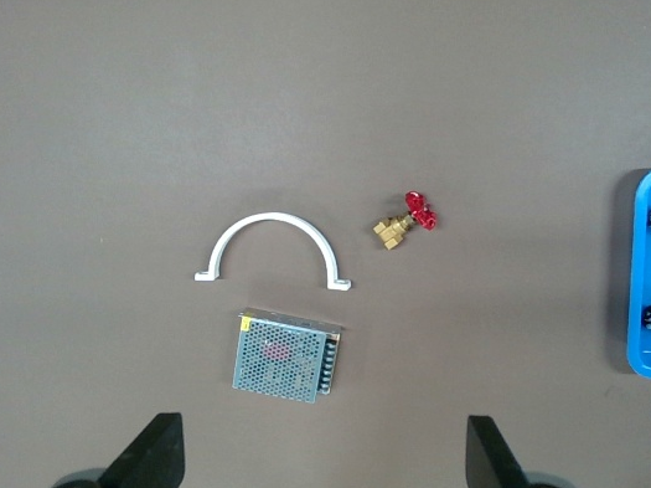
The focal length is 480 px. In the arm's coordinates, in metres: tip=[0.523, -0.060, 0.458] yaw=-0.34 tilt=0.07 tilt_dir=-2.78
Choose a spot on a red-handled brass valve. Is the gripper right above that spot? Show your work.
Red-handled brass valve: pixel (391, 229)
Going straight down, the gripper lands at: (365, 261)
Offset right in the image ~ 0.032 m
Offset up in the image ~ 0.043 m
Image right, in the arm's axes = (cos(yaw), sin(yaw)) = (cos(-0.34), sin(-0.34)) = (0.943, -0.333)
Image up, in the arm's axes = (-sin(yaw), cos(yaw)) = (0.333, 0.943)
Move = offset right * image right + offset up * image up = 0.032 * (0.943, -0.333) + 0.043 * (0.333, 0.943) = (0.044, 0.030) m
Goal = tip + move = (0.523, -0.060) + (0.044, 0.030) = (0.567, -0.030) m
Distance to move = sqrt(0.044**2 + 0.030**2) = 0.053 m
Lined up (within 0.02 m)? 0.053 >= 0.02, so no
